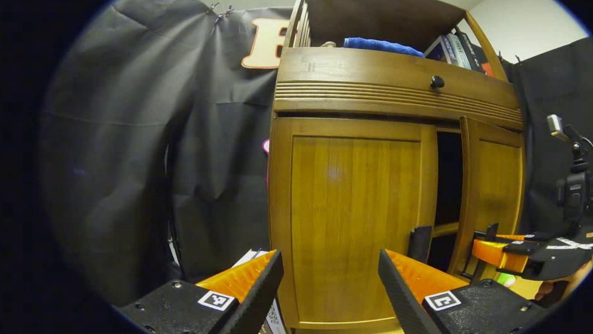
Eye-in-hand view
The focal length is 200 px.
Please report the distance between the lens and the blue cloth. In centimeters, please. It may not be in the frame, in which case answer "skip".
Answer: approximately 30.1 cm
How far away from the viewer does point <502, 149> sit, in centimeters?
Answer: approximately 18.0 cm
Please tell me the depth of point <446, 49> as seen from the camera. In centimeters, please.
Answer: approximately 37.4 cm
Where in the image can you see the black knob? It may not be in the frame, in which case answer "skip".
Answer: <436, 81>
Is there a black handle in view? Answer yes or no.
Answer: yes
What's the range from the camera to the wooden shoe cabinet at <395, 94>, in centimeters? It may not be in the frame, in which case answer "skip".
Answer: approximately 27.5 cm
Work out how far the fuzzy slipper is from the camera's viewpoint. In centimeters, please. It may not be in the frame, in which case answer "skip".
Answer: skip
